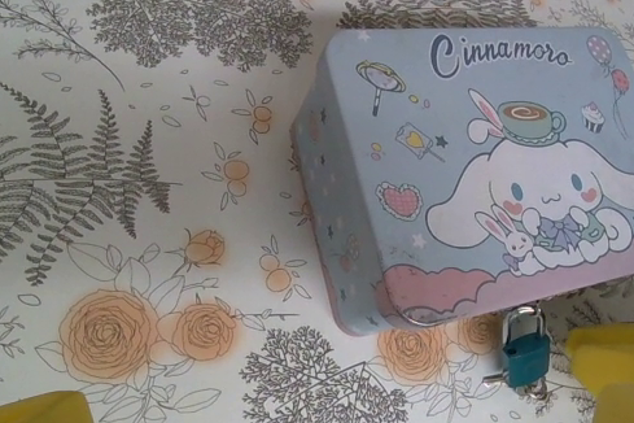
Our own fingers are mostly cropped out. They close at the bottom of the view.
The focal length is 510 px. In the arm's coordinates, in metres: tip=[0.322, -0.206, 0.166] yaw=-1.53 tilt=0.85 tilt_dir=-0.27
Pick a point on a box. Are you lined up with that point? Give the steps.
Box: pixel (486, 170)
Spot straight below the gripper: (231, 409)
Offset right in the picture ≈ 0.092 m
Offset up in the picture ≈ 0.096 m
Picture right, in the arm's axes = (cos(yaw), sin(yaw)) = (cos(-1.53), sin(-1.53)) = (0.041, -0.999)
Picture up, in the arm's axes = (-sin(yaw), cos(yaw)) = (0.999, 0.041)
Move = offset right * picture right + offset up * picture up = 0.092 * (0.041, -0.999) + 0.096 * (0.999, 0.041) = (0.100, -0.088) m
New position = tip + move = (0.322, -0.206) + (0.100, -0.088) = (0.422, -0.294) m
Length of the move = sqrt(0.100^2 + (-0.088)^2) = 0.133 m
Lined up (within 0.02 m)? 0.133 >= 0.02, so no
